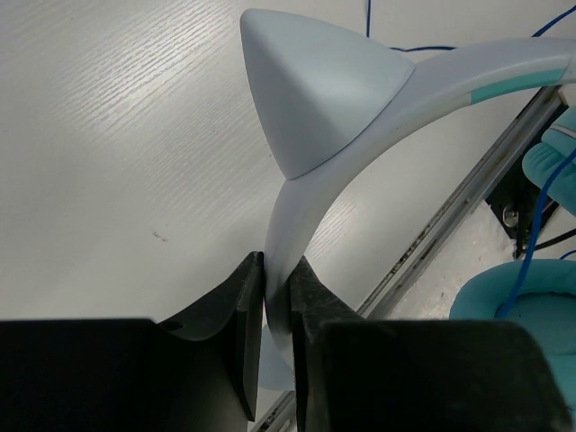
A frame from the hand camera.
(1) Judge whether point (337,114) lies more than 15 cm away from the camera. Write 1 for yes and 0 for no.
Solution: 0
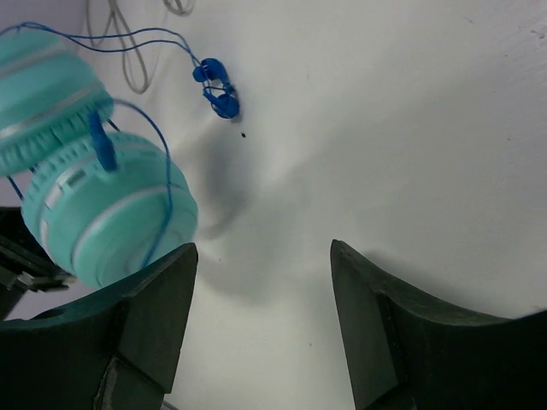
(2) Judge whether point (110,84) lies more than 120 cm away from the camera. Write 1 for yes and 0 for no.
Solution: 0
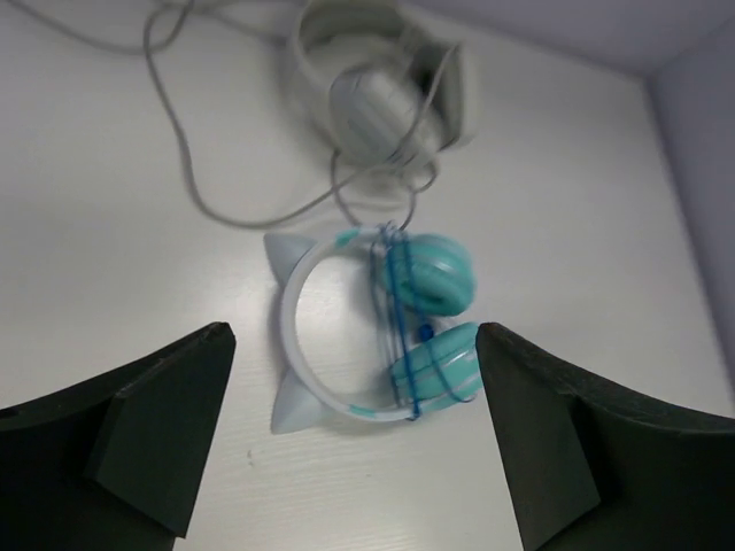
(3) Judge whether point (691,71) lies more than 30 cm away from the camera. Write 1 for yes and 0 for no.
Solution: 1
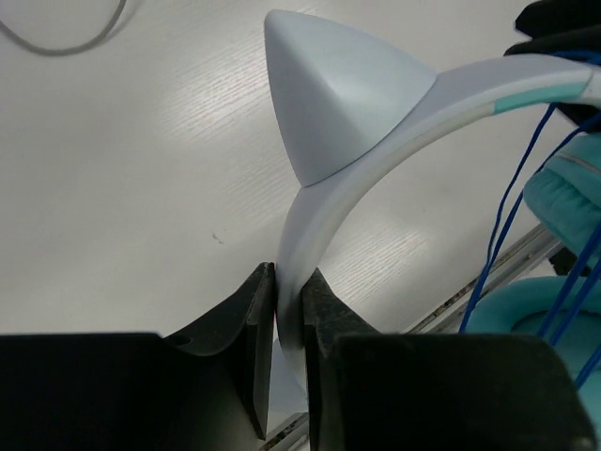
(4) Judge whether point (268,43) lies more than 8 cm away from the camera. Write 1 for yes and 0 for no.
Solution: 1
